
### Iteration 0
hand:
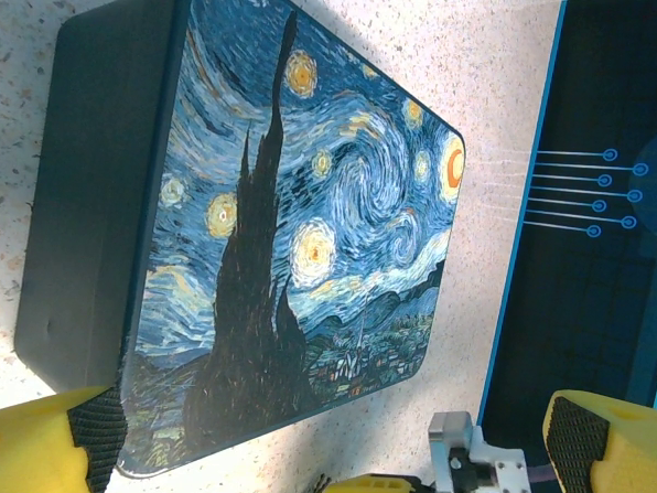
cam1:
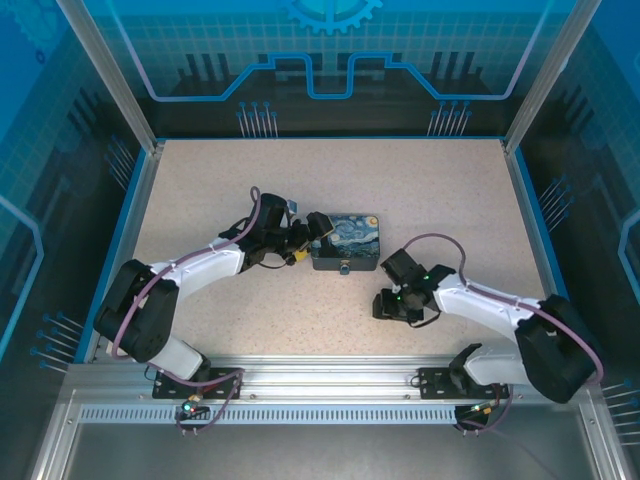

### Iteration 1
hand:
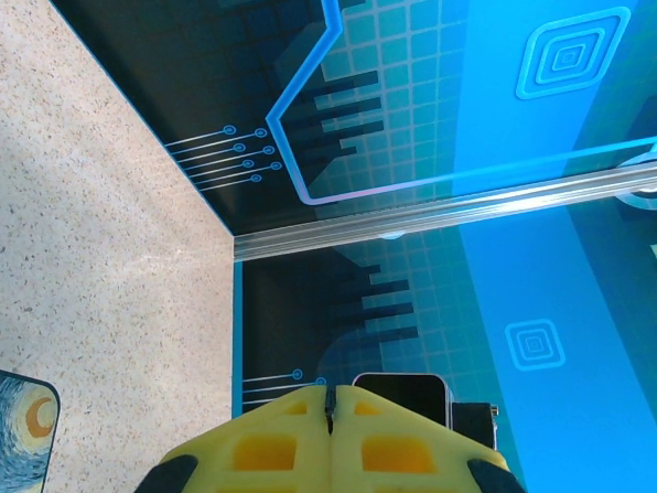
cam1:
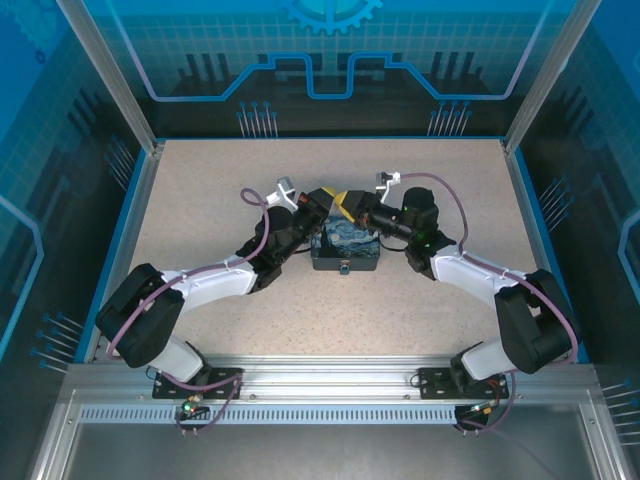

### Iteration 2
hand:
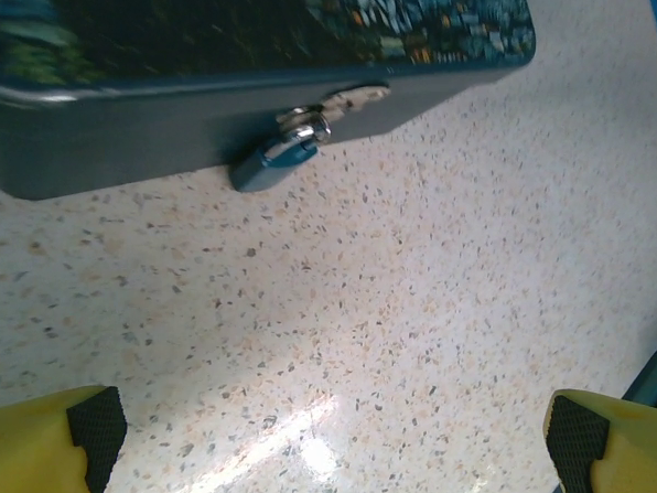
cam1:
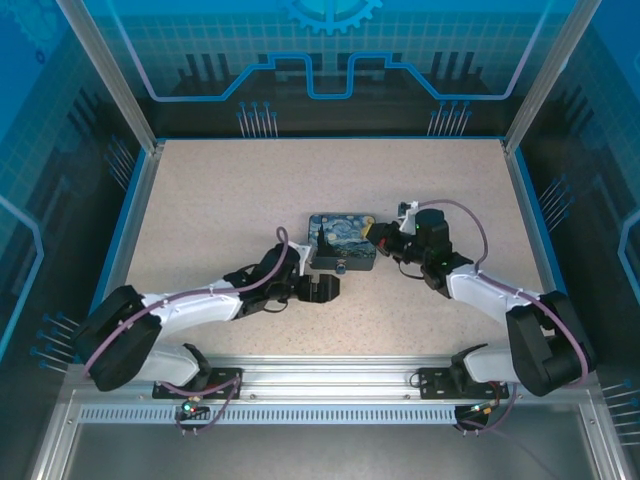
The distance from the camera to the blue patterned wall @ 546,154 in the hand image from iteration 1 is seventy-one centimetres.
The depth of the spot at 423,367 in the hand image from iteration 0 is forty-three centimetres.
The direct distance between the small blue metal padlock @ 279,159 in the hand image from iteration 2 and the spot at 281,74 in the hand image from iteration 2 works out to five centimetres.
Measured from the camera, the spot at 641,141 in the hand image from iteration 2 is forty centimetres away.
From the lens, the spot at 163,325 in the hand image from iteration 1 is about fifty centimetres away.
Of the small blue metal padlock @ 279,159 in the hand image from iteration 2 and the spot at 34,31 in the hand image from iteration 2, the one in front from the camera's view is the spot at 34,31 in the hand image from iteration 2.
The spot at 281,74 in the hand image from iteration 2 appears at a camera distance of nine centimetres.
